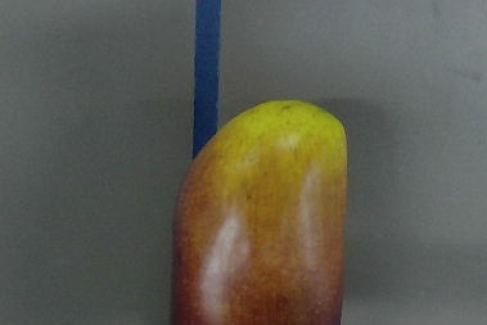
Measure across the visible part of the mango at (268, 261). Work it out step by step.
Physical size ~ 5.8 cm
Edges: (174, 258), (342, 265)
Size in the image = sqrt((342 - 174)**2 + (265 - 258)**2) = 168 px
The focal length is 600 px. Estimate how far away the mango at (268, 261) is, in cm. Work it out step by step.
Distance from the camera = focal length * physical size / size in the image = 600 * 5.8 / 168 = 20.7 cm
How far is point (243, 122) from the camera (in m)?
0.200
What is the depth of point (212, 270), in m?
0.195
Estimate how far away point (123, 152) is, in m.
0.241
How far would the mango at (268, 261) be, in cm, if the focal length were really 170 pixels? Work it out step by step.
Distance from the camera = focal length * physical size / size in the image = 170 * 5.8 / 168 = 5.9 cm
